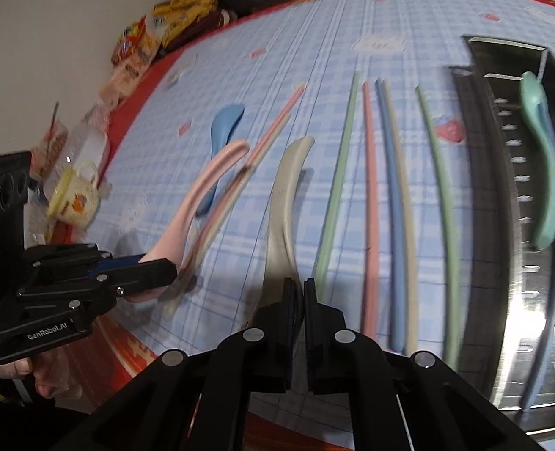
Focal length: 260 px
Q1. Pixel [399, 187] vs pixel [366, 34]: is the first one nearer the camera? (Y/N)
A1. Y

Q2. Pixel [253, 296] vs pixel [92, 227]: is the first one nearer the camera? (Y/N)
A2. Y

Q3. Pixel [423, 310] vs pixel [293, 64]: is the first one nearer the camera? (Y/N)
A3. Y

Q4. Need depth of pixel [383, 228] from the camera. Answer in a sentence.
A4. The distance between the lens and pixel [383, 228] is 15.7 cm.

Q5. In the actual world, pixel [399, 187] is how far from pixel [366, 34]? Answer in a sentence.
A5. The distance separating pixel [399, 187] and pixel [366, 34] is roughly 22.9 cm.

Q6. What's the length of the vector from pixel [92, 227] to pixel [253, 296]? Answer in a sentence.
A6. Taking depth into account, pixel [92, 227] and pixel [253, 296] are 37.7 cm apart.

